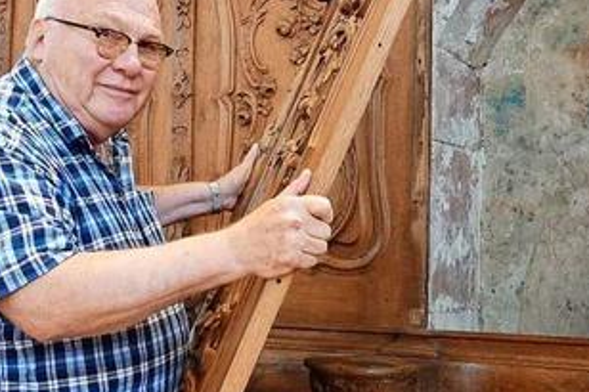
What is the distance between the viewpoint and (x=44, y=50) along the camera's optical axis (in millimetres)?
1604

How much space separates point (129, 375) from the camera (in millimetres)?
1496

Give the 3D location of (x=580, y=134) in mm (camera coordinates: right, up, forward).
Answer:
(901, 193, 2720)

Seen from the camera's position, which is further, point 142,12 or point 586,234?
point 586,234

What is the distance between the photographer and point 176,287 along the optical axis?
1.28m

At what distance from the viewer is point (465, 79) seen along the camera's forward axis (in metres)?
2.63

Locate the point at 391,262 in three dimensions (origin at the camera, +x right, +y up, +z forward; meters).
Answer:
(0.25, -0.17, 2.24)

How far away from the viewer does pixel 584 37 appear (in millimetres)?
2731

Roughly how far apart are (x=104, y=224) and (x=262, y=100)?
1.06 m

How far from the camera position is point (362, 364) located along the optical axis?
1.85m

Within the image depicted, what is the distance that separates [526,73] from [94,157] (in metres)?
1.65

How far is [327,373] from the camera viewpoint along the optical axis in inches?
72.9

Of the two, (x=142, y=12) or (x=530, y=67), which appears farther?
(x=530, y=67)

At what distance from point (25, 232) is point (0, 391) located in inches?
11.2

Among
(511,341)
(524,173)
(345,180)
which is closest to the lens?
(511,341)

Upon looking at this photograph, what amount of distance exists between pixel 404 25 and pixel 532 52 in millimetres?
704

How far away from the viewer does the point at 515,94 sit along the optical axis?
2.79 m

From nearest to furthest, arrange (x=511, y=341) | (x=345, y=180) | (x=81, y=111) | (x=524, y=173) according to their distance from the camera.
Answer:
(x=81, y=111)
(x=511, y=341)
(x=345, y=180)
(x=524, y=173)

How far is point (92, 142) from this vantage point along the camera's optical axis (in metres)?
1.64

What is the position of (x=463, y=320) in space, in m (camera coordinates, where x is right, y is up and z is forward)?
(0.48, -0.35, 2.49)

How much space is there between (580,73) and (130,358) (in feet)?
5.98

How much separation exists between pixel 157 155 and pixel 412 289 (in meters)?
0.92
